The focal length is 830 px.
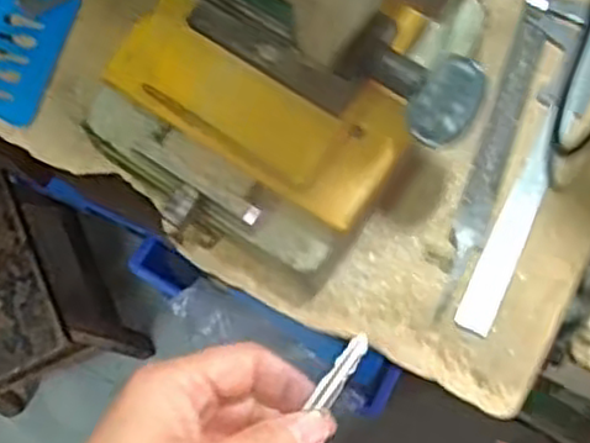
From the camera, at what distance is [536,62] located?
0.526 m

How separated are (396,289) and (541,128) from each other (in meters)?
0.136

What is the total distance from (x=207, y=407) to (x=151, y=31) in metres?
0.235

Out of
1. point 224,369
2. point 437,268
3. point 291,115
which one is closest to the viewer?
point 224,369

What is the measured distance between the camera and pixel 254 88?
438 mm

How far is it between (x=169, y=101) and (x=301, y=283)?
13.6 cm

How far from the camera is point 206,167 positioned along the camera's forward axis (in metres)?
0.453

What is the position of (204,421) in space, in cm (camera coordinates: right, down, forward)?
(-3.3, 7.3, 30.9)

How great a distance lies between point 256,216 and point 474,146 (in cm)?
15.1

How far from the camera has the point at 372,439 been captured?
1.208 m

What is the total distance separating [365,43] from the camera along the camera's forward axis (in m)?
0.407

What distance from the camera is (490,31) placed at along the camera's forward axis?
532 mm

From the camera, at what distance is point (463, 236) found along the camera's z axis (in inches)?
19.69

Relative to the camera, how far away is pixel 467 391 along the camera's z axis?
1.564ft

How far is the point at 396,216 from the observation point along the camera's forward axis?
0.510 m

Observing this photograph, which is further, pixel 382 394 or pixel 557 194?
pixel 382 394

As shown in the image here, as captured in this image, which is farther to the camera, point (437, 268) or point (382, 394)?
point (382, 394)

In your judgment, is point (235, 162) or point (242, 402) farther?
point (235, 162)

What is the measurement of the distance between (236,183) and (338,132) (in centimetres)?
6.2

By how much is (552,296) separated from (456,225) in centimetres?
7.1

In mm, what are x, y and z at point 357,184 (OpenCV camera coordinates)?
(34, -20, 444)

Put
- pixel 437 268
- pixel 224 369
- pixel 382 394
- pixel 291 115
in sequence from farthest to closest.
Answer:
pixel 382 394, pixel 437 268, pixel 291 115, pixel 224 369

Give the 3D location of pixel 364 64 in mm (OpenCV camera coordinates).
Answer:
(35, -79, 412)
